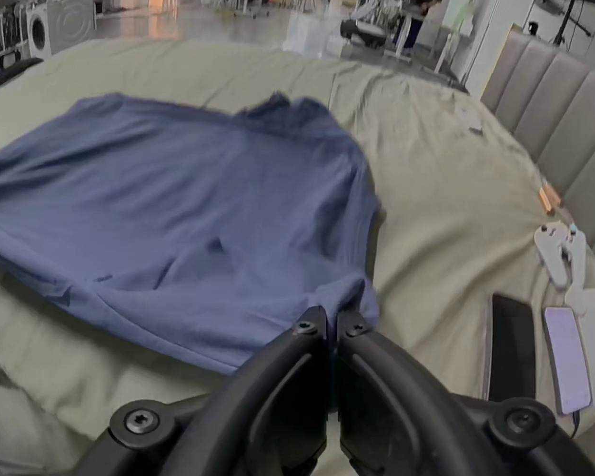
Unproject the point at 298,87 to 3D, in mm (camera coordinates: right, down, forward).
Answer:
(-4, -368, 596)

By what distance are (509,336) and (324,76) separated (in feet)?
2.448

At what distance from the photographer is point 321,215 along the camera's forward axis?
31.8cm

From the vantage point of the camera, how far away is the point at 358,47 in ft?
9.953

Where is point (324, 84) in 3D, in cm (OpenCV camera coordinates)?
(6.4, -40.2, 63.1)

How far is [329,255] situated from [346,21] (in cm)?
419.1

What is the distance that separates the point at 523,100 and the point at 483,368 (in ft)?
2.698

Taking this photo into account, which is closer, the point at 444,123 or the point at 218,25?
the point at 444,123

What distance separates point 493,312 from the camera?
0.863 ft

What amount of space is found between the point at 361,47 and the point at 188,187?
3.891 meters

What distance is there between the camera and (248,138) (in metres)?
0.416

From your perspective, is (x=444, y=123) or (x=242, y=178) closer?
(x=242, y=178)

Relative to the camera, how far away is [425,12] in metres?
2.599

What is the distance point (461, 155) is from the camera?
0.492m

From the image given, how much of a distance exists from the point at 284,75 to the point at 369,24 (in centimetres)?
364.1

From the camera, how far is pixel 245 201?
33.5 cm

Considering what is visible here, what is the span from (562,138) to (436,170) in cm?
42.5

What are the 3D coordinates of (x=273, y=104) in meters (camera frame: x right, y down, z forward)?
(-0.047, -0.233, 0.436)

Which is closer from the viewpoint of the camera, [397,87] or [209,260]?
[209,260]

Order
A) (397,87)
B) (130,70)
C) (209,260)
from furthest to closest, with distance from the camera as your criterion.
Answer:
1. (397,87)
2. (130,70)
3. (209,260)

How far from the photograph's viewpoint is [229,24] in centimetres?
339.5

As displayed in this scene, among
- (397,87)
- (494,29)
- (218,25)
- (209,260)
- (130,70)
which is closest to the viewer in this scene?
(209,260)

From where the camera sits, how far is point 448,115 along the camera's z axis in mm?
638
